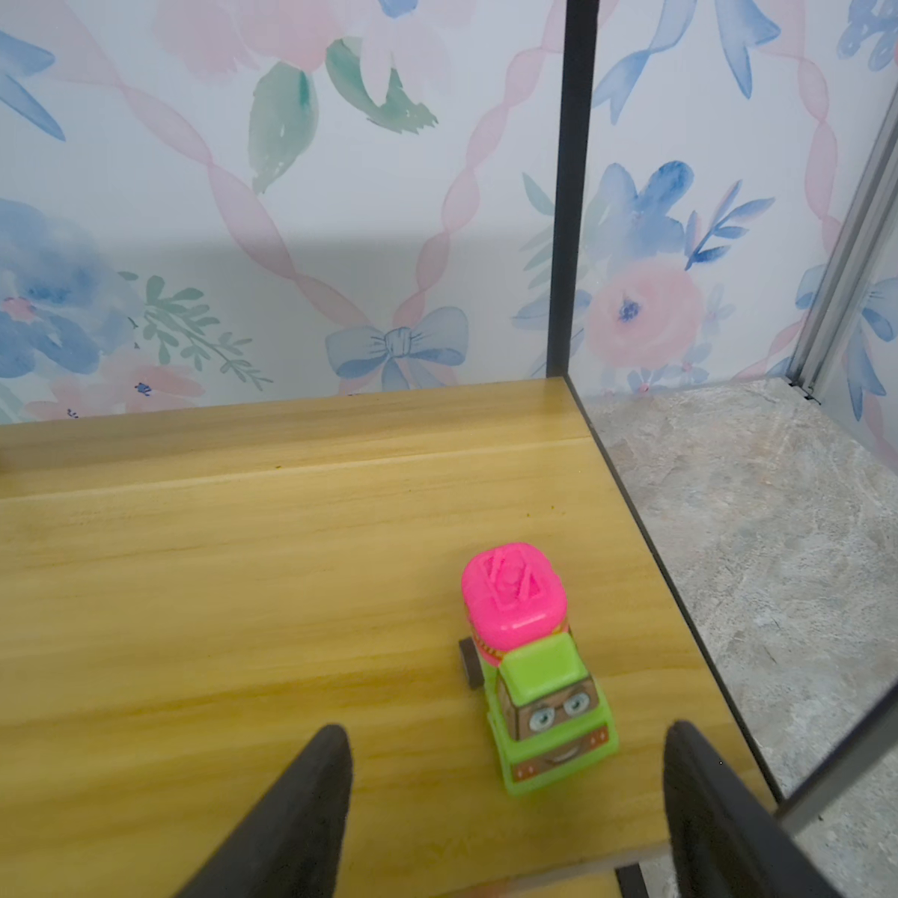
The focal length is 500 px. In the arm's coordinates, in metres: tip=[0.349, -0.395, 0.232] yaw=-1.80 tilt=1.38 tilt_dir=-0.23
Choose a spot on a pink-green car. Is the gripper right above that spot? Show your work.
Pink-green car: pixel (535, 670)
Spot straight below the gripper: (499, 837)
Gap right in the image ≈ 0.007 m
Gap up in the image ≈ 0.022 m
Image right, in the arm's axes = (cos(yaw), sin(yaw)) = (cos(-1.80), sin(-1.80)) = (-0.227, -0.974)
Image up, in the arm's axes = (-sin(yaw), cos(yaw)) = (0.974, -0.227)
Move = gap right × image right + gap up × image up = 0.007 × (-0.227, -0.974) + 0.022 × (0.974, -0.227) = (0.020, -0.012) m
New position = tip + move = (0.349, -0.395) + (0.020, -0.012) = (0.369, -0.407) m
Distance to move = √(0.020² + (-0.012)²) = 0.023 m
Lined up (within 0.02 m)? 0.023 ≥ 0.02, so no
